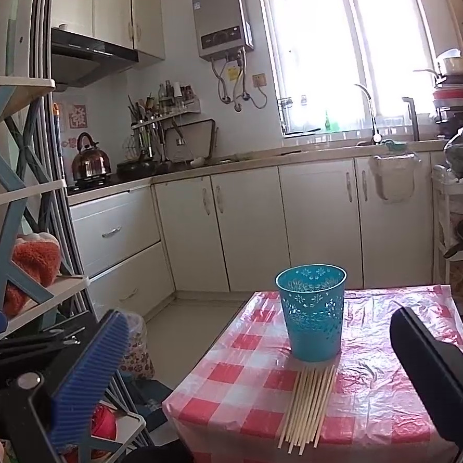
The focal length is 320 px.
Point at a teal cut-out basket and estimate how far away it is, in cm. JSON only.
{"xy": [315, 338], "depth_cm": 54.4}
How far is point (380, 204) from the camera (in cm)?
143.1
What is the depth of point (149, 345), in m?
1.45
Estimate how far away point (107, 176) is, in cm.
169.3
